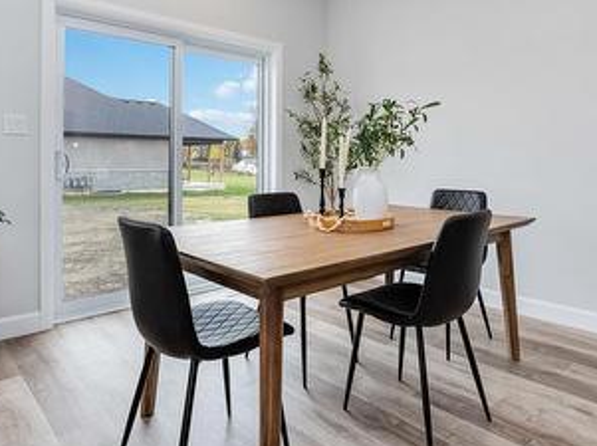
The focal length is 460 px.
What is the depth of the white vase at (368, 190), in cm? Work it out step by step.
Opposite edges: (368, 168), (368, 219)
Actual span ≈ 23.3 cm
Span in the image = 219 − 168 = 51 px
Distance from the camera = focal length × actual span / span in the image = 460 × 23.3 / 51 = 210.2 cm
